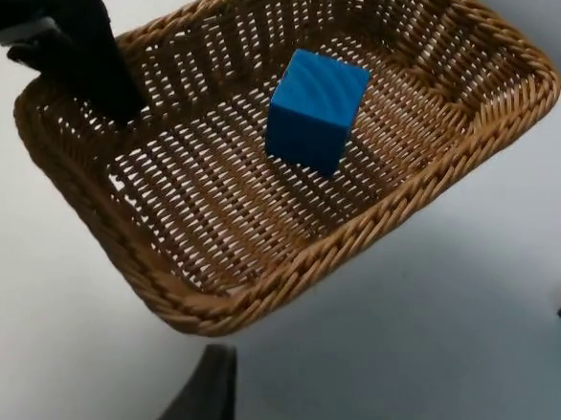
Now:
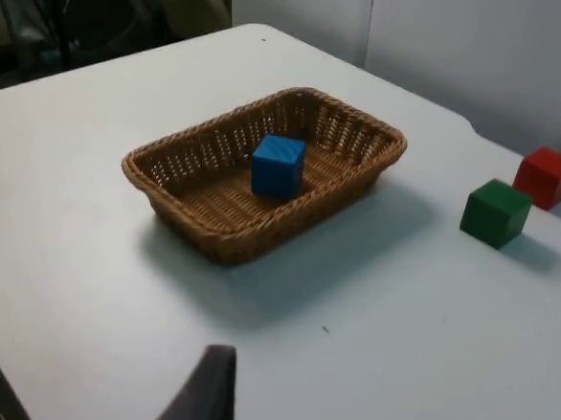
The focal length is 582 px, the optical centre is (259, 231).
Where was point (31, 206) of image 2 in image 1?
out of view
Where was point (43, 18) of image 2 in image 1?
out of view
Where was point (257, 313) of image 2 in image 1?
out of view
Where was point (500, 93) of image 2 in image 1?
out of view
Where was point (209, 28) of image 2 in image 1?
out of view
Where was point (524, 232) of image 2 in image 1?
out of view
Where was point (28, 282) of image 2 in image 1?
out of view
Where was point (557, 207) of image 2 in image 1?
out of view
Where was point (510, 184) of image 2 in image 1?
out of view
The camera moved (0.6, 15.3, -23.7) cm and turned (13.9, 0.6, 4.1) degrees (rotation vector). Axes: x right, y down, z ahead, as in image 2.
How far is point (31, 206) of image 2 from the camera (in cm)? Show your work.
Same point in image 1: out of view, so can't triangulate
Depth by eye ≈ 66.9 cm
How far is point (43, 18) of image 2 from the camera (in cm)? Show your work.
Same point in image 1: out of view, so can't triangulate
Depth by eye ≈ 254.2 cm
